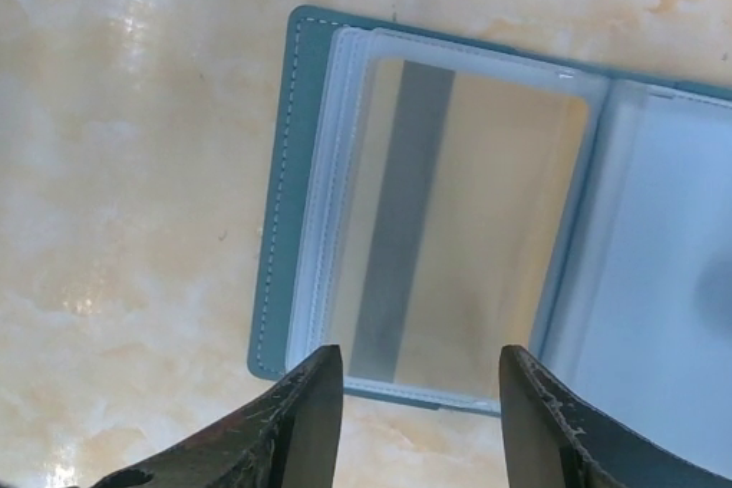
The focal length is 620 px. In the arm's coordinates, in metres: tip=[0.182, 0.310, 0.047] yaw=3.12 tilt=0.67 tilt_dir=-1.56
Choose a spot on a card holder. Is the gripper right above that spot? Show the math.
Card holder: at (607, 217)
Where the gripper would land: (423, 327)
Error right in the image ~ 0.048 m
Error up in the image ~ 0.032 m
Image right, in the arm's axes = (cos(yaw), sin(yaw)) = (cos(3.12), sin(3.12)) = (-1.000, 0.022)
Image up, in the arm's axes = (-sin(yaw), cos(yaw)) = (-0.022, -1.000)
Move = error right * image right + error up * image up = 0.048 * (-1.000, 0.022) + 0.032 * (-0.022, -1.000) = (-0.049, -0.031) m
Goal = tip + move = (0.182, 0.310) + (-0.049, -0.031) = (0.133, 0.279) m
Length of the move = sqrt((-0.049)**2 + (-0.031)**2) = 0.058 m
Lined up (within 0.02 m)? 0.058 >= 0.02, so no
